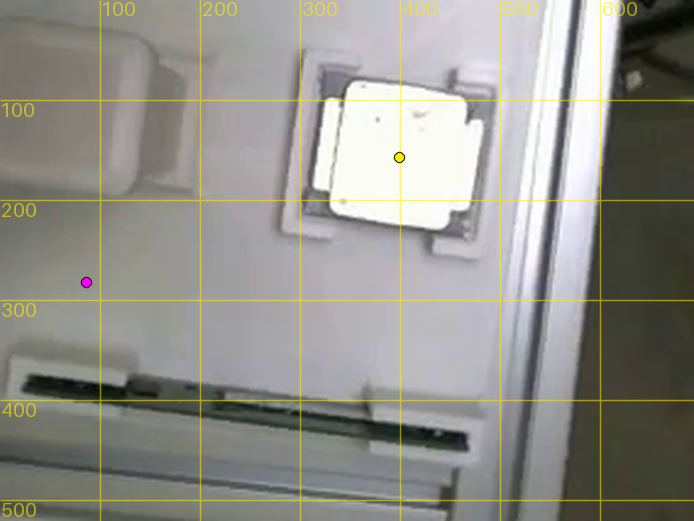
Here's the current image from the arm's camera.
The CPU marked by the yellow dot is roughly 0.055 meters across.
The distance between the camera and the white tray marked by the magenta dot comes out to 0.304 meters.
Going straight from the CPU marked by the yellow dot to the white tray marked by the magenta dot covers 0.106 meters.
